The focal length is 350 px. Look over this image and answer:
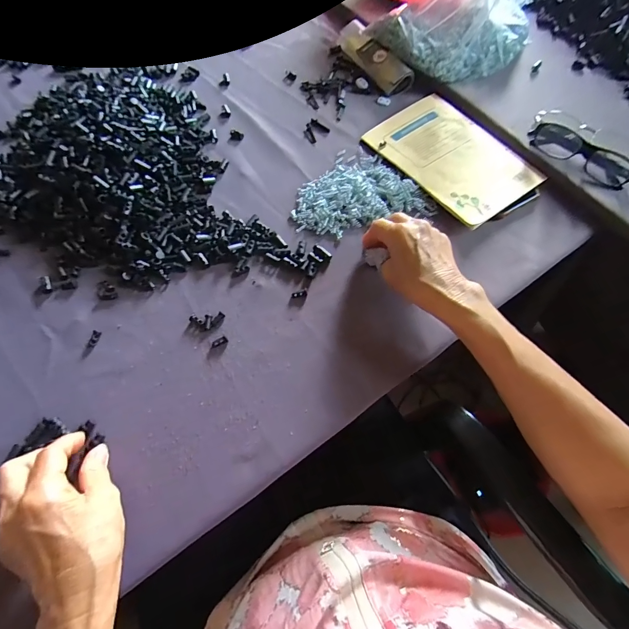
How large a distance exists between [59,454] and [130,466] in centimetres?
5.8

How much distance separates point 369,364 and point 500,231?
9.75 inches

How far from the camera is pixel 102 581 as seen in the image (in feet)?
0.759

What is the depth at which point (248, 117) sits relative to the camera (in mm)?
514

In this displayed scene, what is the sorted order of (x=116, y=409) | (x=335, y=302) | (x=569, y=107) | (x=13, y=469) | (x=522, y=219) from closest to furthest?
(x=13, y=469)
(x=116, y=409)
(x=335, y=302)
(x=522, y=219)
(x=569, y=107)

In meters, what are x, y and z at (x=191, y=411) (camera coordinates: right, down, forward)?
(-0.116, 0.091, 0.331)

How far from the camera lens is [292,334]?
1.198ft

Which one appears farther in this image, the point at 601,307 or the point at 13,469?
the point at 601,307

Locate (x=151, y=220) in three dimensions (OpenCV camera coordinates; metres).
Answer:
(-0.188, -0.108, 0.404)

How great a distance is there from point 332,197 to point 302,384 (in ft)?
0.768

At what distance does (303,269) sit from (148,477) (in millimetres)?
250

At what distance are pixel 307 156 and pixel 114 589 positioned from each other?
0.488m

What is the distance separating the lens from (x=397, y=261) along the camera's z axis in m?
0.334

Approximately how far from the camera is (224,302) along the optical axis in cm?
37.7

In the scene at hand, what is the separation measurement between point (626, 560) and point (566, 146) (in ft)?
1.506

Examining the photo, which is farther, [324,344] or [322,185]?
[322,185]

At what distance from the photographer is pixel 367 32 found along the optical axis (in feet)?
1.841

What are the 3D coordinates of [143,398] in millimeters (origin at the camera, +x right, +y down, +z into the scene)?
(-162, 80, 332)

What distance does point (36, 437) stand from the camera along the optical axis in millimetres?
310

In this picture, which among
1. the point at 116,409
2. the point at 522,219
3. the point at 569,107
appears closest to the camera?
the point at 116,409

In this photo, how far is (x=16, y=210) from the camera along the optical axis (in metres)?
0.411

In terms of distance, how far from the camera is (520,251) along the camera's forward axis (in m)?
0.426
